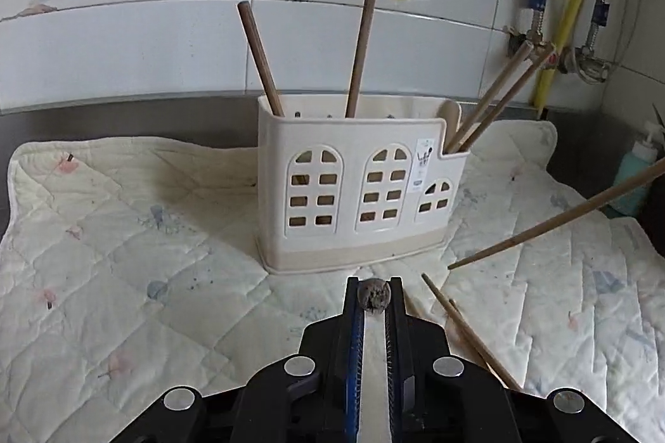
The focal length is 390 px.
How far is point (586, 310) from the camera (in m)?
0.336
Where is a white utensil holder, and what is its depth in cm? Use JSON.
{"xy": [364, 188], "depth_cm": 32.4}
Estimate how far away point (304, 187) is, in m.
0.304
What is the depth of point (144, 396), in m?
0.195
